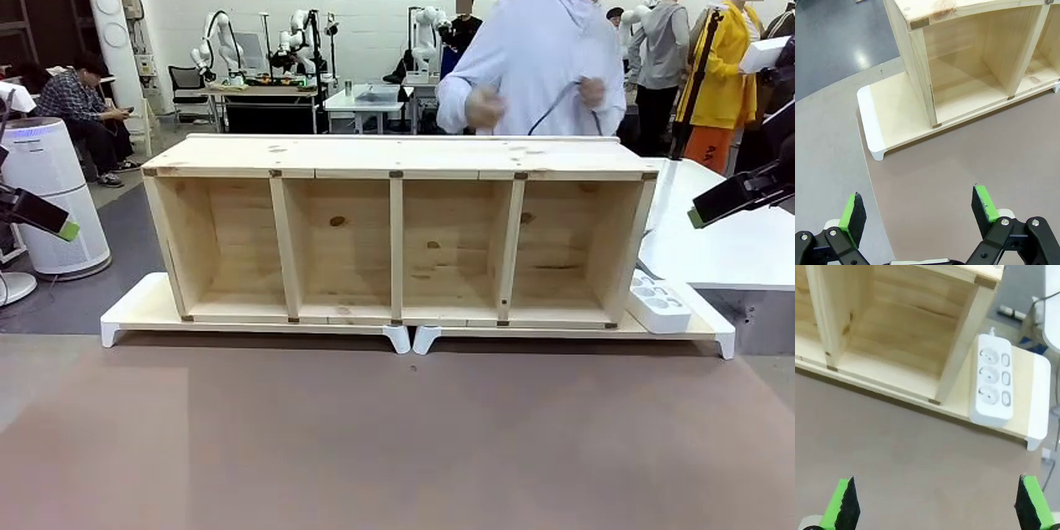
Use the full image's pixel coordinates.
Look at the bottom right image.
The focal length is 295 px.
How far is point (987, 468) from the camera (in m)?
0.531
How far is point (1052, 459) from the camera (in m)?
1.598
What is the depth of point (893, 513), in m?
0.469
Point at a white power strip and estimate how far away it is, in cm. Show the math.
Pixel: (1001, 381)
Opposite edges: (974, 377), (1012, 381)
Span in the image = √((1012 - 974)² + (381 - 377)²) = 38 px
Real span ≈ 7.1 cm
Depth = focal length × real span / span in the image = 295 × 7.1 / 38 = 55.1 cm
